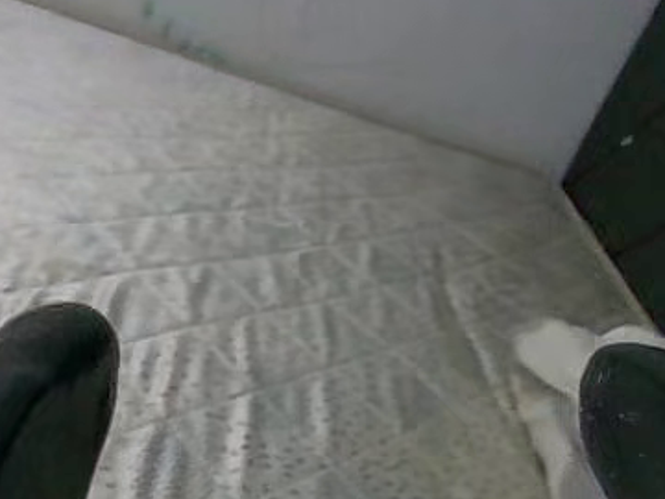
Going straight from the surface at (292, 414) to the surface at (241, 490) covers 4.2 in.
The surface at (584, 230) and the surface at (71, 163) are 33.4 in apart.
Of the surface at (292, 414) and the surface at (505, 348), nearest the camera position is the surface at (292, 414).
Of the surface at (161, 111) and the surface at (194, 324), the camera is farther from the surface at (161, 111).
The photo places the surface at (241, 490) at a depth of 21.7 in.
In the comparison between the surface at (584, 230) and the surface at (71, 163), the closer to the camera is the surface at (71, 163).
